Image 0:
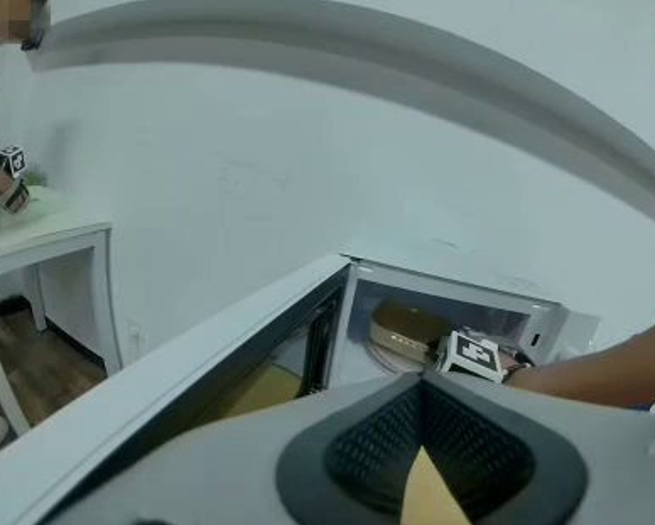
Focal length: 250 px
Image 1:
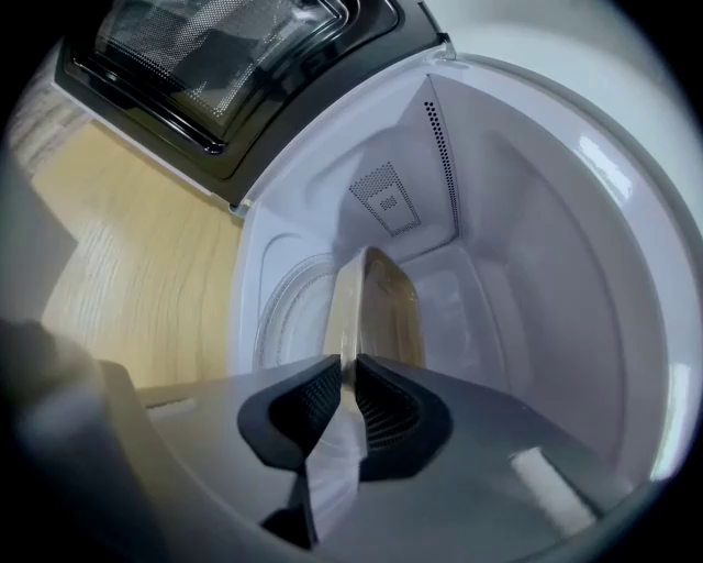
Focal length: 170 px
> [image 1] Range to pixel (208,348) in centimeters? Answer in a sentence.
The distance from the camera to pixel (208,348) comes out to 10.7 centimetres.
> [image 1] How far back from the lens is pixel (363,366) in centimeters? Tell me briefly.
Measured from the camera, pixel (363,366) is 9.7 centimetres away.
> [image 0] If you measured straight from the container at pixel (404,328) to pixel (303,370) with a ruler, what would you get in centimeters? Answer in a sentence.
The estimated distance from pixel (303,370) to the container at pixel (404,328) is 22.8 centimetres.
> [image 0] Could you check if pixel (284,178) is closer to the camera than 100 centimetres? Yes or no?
yes
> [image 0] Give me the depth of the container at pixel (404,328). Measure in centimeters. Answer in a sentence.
From the lens, the container at pixel (404,328) is about 46.8 centimetres away.
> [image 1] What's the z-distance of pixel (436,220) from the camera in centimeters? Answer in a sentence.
As far as I can tell, pixel (436,220) is 23.0 centimetres from the camera.
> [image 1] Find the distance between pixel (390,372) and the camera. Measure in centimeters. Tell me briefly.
The camera sees pixel (390,372) at a depth of 8.0 centimetres.
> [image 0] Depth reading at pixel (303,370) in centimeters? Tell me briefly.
The z-distance from the camera to pixel (303,370) is 32.7 centimetres.
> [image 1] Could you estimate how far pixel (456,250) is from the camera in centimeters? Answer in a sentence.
As far as I can tell, pixel (456,250) is 25.6 centimetres from the camera.
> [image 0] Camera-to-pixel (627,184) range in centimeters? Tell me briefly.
Measured from the camera, pixel (627,184) is 45.6 centimetres away.
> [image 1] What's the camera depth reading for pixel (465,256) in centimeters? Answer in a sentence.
As far as I can tell, pixel (465,256) is 24.6 centimetres from the camera.
